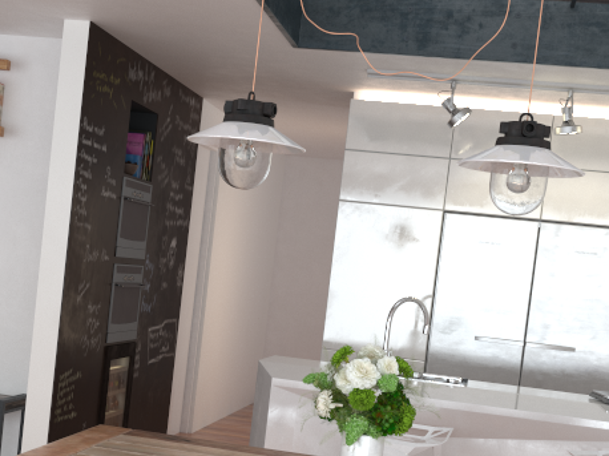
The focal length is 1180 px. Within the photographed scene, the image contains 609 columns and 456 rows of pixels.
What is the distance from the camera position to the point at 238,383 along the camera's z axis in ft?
35.6

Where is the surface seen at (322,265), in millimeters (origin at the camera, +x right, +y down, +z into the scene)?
(177, 378, 11938)

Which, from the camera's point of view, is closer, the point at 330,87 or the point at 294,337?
the point at 330,87

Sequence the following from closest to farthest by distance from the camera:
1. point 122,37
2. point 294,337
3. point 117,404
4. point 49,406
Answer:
point 49,406, point 122,37, point 117,404, point 294,337

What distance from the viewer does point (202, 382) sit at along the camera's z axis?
937 cm

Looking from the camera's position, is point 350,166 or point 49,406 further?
point 350,166

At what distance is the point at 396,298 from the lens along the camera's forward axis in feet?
23.7

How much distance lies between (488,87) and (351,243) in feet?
4.07

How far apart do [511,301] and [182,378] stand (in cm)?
299

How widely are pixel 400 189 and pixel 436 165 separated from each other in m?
0.25

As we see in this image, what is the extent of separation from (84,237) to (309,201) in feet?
19.5

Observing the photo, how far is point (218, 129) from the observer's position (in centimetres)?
360

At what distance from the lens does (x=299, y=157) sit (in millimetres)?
12034

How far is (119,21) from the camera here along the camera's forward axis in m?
5.96

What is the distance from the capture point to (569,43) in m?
5.95

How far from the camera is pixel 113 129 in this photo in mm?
6518

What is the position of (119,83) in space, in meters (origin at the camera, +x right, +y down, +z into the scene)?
(-1.02, -0.80, 6.54)

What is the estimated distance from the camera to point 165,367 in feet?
26.7

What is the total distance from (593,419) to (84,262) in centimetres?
273

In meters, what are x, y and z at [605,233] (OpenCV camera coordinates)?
(1.75, 0.04, 7.08)

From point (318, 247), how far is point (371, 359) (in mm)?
8341

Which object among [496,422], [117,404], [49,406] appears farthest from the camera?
[117,404]

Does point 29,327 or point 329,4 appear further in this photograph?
point 29,327
